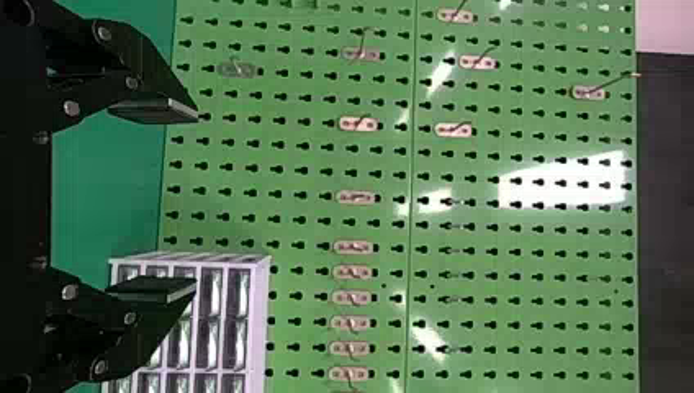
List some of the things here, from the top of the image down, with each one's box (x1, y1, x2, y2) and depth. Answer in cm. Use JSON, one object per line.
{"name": "green pegboard", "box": [160, 0, 638, 393], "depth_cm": 72.2}
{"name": "metal pegboard hook", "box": [219, 56, 257, 79], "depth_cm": 70.9}
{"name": "white drawer organizer", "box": [101, 252, 272, 393], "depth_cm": 53.3}

